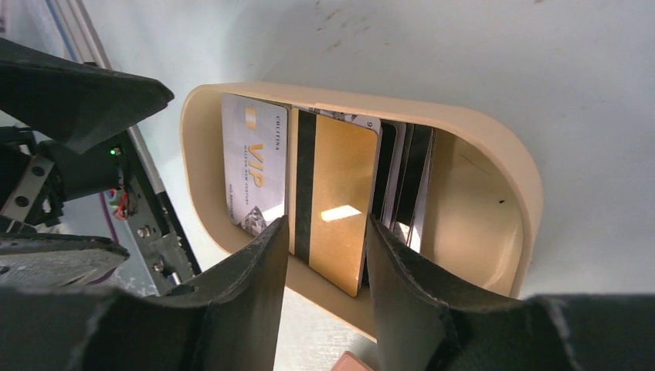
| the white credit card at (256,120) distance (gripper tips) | 7.0 centimeters |
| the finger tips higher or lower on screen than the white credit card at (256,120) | lower |
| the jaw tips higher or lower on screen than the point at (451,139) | lower |
